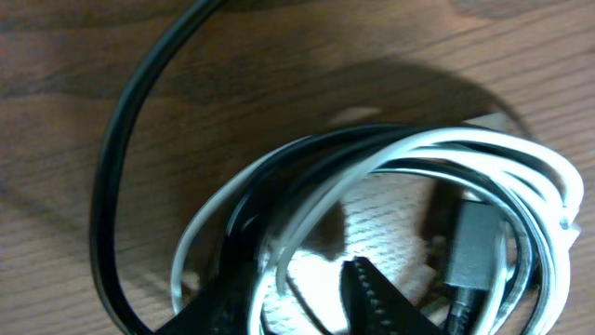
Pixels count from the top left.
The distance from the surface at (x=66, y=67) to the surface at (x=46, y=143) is 2.2 cm.
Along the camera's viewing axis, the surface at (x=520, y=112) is 10.2 cm out.
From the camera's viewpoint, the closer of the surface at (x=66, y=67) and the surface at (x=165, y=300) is the surface at (x=66, y=67).
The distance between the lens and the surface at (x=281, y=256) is 9.1 cm.
